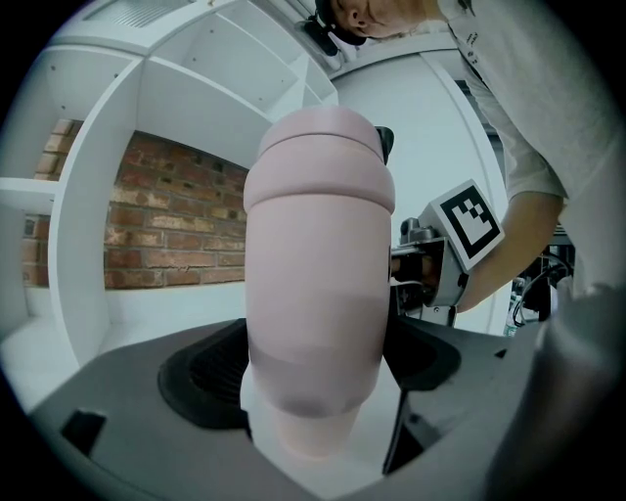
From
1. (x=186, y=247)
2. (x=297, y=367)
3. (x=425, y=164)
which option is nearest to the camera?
(x=297, y=367)

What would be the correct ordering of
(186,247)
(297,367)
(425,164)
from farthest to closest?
1. (425,164)
2. (186,247)
3. (297,367)

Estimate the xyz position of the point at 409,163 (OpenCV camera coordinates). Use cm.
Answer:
(52.0, -47.6, 68.6)

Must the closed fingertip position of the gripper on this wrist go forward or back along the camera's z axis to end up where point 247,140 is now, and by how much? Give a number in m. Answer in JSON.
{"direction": "forward", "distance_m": 0.223}

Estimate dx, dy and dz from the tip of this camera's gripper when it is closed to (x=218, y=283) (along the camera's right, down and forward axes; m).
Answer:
(-0.353, 0.070, 0.348)

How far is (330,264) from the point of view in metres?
0.06

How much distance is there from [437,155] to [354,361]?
100.8cm

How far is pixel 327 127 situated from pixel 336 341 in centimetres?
10.2

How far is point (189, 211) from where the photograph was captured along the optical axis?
377mm

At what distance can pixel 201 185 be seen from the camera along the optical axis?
0.40m

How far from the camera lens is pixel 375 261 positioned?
0.07 metres

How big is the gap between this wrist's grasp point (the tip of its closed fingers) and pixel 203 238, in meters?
0.50

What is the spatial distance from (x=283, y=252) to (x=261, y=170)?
4.6 cm

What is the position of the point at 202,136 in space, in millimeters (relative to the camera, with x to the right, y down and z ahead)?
(-307, -303, 282)

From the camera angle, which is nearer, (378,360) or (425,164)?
(378,360)

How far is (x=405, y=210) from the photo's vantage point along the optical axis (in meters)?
0.70

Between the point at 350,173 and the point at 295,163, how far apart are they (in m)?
0.03

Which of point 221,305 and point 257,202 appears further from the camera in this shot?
point 221,305

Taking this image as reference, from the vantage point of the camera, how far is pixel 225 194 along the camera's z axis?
1.566 ft

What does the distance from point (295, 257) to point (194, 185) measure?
1.802 ft

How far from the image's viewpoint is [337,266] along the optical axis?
62 mm

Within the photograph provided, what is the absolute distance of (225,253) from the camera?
486 millimetres

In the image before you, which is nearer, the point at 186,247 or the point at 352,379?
the point at 352,379

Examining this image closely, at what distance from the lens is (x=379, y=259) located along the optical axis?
0.229 ft

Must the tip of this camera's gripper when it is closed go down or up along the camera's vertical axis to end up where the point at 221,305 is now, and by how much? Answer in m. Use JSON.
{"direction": "down", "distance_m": 0.124}

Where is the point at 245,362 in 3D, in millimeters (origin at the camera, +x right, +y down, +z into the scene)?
(-45, 72, 74)

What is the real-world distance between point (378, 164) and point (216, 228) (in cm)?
54.5
